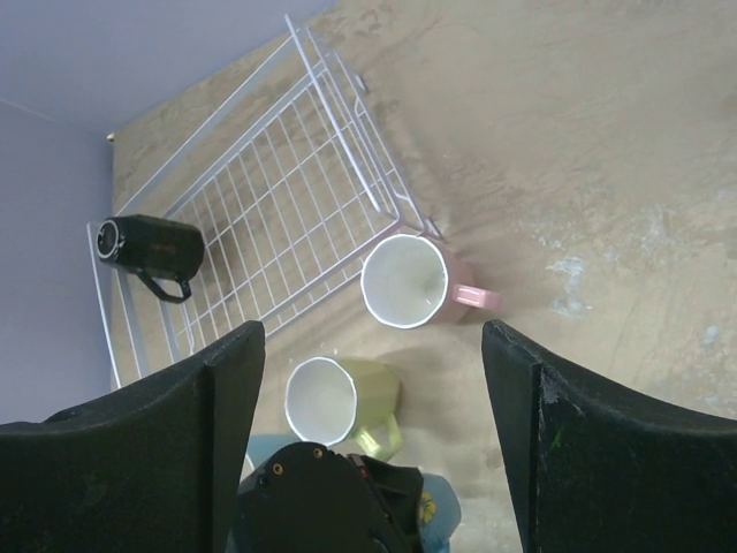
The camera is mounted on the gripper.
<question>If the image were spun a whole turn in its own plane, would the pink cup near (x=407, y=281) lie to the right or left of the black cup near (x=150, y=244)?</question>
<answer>right</answer>
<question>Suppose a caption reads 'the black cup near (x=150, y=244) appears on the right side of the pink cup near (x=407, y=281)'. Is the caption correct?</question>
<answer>no</answer>
